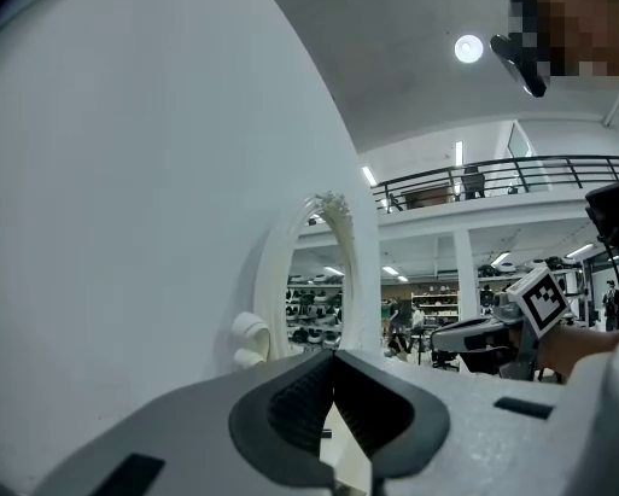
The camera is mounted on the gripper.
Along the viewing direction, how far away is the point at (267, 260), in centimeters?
Estimated at 39.1 cm.

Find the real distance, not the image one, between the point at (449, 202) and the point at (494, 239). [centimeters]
116.6 cm

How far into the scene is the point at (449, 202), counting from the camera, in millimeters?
Around 2755 mm.

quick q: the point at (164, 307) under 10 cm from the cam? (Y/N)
N

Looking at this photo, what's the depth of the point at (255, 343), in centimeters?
Close to 30.7 cm.

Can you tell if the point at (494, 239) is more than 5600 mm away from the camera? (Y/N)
N

